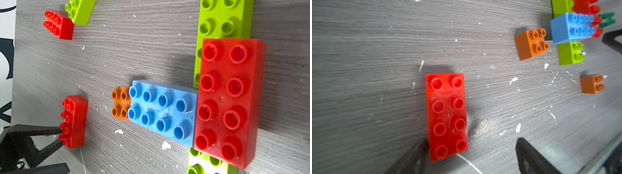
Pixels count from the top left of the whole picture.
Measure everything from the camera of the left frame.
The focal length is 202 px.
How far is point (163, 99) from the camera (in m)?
0.143
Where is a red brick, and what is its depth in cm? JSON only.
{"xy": [229, 100], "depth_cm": 11.2}
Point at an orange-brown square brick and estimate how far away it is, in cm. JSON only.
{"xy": [121, 107], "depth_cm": 20.6}
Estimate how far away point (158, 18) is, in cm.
20.3
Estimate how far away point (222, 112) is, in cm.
11.4
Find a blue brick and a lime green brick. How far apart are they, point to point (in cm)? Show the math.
Blue brick: at (163, 114), depth ≈ 14.5 cm
Lime green brick: at (226, 13), depth ≈ 13.1 cm
Difference in the image plane ≈ 7.7 cm
Depth difference = 14.5 − 13.1 = 1.4 cm
Distance = √(difference in the image plane² + depth difference²) = √(7.7² + 1.4²) = 7.8 cm
